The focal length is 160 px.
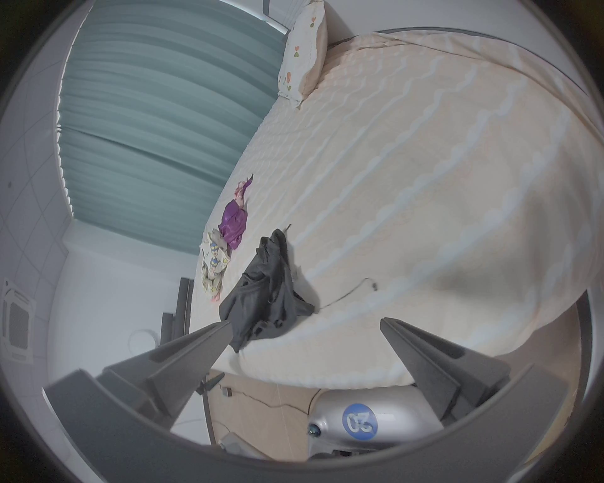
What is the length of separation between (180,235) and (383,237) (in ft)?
9.490

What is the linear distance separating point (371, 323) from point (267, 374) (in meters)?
0.264

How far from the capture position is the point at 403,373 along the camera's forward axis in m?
0.118

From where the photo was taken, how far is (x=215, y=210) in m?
1.377

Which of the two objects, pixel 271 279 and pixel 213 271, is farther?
pixel 213 271

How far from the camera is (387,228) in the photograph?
172 millimetres

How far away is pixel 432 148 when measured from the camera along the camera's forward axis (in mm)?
141

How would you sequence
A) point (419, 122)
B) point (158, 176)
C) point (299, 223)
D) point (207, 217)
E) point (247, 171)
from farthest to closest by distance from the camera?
point (207, 217) → point (158, 176) → point (247, 171) → point (299, 223) → point (419, 122)

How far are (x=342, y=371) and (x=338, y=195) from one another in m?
0.247

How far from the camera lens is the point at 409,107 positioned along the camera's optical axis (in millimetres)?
171

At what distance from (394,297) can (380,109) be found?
0.962ft

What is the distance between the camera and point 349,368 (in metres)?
0.158

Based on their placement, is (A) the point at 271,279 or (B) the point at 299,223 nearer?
(A) the point at 271,279

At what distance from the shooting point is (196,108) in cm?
103.3

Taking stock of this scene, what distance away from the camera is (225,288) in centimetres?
57.7

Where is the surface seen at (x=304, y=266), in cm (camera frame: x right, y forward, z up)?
(0.6, 26.8, -4.1)

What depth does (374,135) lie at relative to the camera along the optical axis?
0.700 ft

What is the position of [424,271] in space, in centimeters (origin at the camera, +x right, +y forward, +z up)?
(11.6, 13.0, -2.8)

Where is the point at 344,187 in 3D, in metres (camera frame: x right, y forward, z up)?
(0.067, 0.240, 0.083)

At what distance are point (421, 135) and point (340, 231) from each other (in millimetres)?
171

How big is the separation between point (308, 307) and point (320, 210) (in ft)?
0.513

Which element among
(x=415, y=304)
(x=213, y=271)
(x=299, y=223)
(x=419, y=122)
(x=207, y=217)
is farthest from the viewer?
(x=207, y=217)

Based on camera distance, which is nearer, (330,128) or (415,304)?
(415,304)
